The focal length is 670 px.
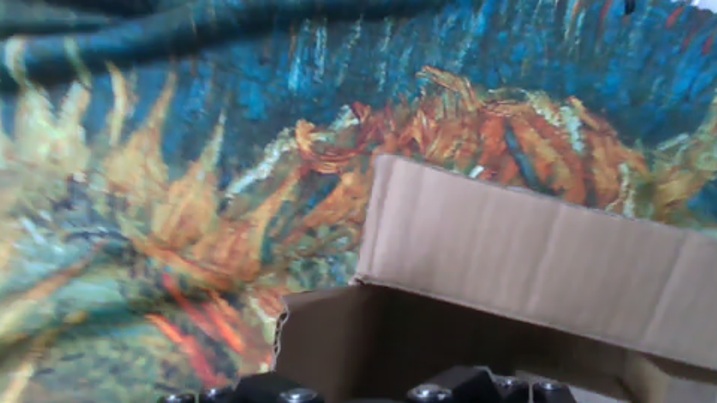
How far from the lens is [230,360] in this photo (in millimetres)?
433

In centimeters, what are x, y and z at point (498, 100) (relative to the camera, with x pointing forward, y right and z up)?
(40.4, 8.4, 6.1)

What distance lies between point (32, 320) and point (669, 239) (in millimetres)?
374

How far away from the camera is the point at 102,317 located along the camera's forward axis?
43.2 centimetres

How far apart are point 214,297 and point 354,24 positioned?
0.632ft

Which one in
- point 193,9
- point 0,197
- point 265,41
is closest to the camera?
point 193,9

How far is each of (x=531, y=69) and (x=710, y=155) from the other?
0.374 feet

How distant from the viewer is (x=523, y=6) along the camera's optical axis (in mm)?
396

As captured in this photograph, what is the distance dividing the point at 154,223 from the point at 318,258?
0.358 ft

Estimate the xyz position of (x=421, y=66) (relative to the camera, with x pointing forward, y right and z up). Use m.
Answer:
(0.410, 0.039, 0.083)

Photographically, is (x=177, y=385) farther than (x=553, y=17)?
Yes

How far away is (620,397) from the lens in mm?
341

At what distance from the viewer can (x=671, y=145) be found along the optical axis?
15.31 inches

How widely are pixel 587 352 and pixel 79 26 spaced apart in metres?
0.37

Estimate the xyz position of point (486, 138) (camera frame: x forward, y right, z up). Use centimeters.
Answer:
(40.5, 7.7, 3.8)

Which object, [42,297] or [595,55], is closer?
[595,55]

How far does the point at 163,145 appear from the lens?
0.44 metres

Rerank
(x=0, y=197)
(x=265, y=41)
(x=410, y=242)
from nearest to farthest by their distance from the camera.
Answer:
(x=410, y=242), (x=265, y=41), (x=0, y=197)

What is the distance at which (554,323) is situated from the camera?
26.1 centimetres

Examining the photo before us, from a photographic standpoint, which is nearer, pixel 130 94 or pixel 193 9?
pixel 193 9

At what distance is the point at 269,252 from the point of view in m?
0.41

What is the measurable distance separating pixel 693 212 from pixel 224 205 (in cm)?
28.1

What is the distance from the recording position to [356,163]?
1.354ft
